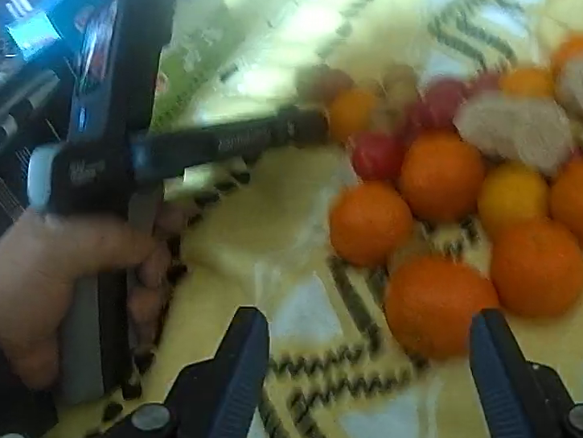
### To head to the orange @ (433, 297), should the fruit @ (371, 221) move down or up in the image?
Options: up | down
down

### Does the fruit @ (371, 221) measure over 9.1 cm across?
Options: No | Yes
No

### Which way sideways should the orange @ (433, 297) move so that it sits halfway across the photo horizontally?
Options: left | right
left

